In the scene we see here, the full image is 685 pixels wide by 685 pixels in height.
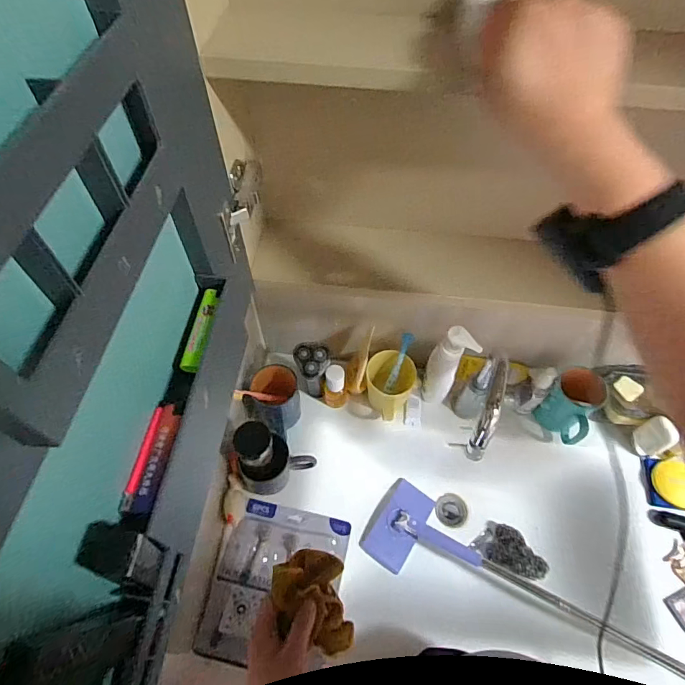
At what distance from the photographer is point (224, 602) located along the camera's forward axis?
2.088 feet

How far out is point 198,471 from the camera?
339mm

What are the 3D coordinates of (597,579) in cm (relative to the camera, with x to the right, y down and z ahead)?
(45.1, 42.0, 78.6)

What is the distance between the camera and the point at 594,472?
2.658ft

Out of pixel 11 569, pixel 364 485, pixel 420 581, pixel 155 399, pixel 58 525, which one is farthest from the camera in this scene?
pixel 364 485

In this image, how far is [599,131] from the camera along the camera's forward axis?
0.864ft

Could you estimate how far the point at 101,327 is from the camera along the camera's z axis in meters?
0.223

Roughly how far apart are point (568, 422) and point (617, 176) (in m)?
0.614

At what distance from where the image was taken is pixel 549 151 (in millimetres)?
290

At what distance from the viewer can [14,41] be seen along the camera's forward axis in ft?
0.671

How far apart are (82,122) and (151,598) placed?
27.7 centimetres

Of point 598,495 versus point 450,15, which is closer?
point 450,15

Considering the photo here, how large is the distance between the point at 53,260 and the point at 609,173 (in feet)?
0.984

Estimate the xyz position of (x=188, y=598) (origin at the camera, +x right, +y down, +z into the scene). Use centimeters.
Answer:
(-21.3, 35.4, 61.4)

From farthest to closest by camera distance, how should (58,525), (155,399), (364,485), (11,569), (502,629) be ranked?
(364,485) → (502,629) → (155,399) → (58,525) → (11,569)

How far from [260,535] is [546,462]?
21.56 inches

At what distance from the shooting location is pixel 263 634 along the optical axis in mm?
444

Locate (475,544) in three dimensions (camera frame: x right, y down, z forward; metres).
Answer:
(0.251, 0.380, 0.835)

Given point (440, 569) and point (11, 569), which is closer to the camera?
point (11, 569)

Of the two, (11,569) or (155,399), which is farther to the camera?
(155,399)

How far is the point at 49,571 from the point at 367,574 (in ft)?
2.163

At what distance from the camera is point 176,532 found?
31.1 centimetres

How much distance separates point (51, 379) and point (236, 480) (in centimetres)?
57.1
